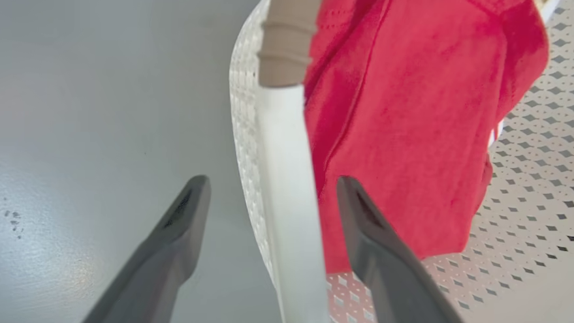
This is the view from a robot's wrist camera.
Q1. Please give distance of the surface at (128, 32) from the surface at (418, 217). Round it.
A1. 18 cm

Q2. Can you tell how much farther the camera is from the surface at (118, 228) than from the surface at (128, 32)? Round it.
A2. 3 cm

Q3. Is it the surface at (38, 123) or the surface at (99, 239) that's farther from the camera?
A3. the surface at (99, 239)

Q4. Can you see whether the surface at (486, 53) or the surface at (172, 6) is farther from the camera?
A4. the surface at (172, 6)

